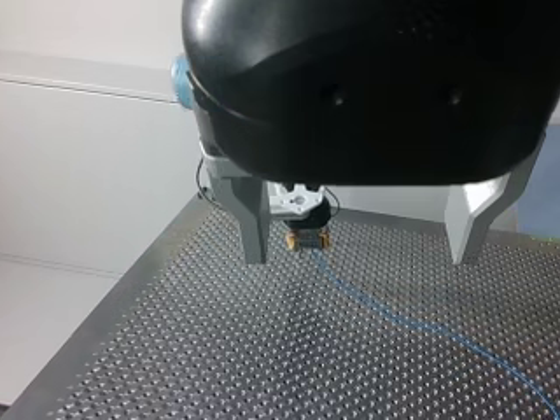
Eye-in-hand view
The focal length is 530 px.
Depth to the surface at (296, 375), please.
69.1 cm
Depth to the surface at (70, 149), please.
179.9 cm
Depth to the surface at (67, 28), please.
179.8 cm
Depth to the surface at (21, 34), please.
184.7 cm
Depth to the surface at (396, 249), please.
97.8 cm
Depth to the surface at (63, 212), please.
194.3 cm
